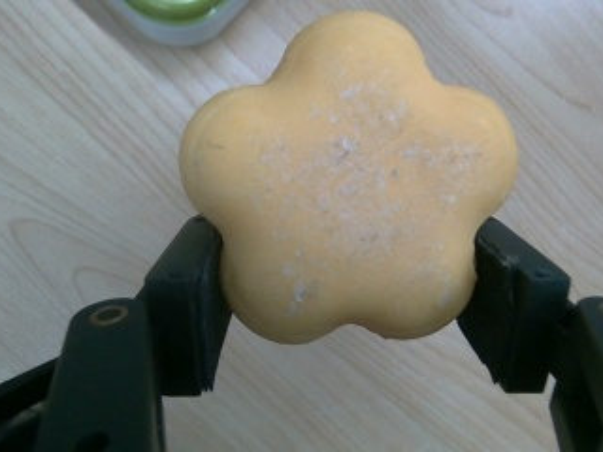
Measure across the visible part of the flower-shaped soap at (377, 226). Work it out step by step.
Actual size ~ 5.5 cm
Opposite edges: (267, 80), (449, 320)
Size in the image = sqrt((449 - 267)**2 + (320 - 80)**2) = 301 px
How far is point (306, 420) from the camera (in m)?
0.19
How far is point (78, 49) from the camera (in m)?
0.16
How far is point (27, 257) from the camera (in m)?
0.16
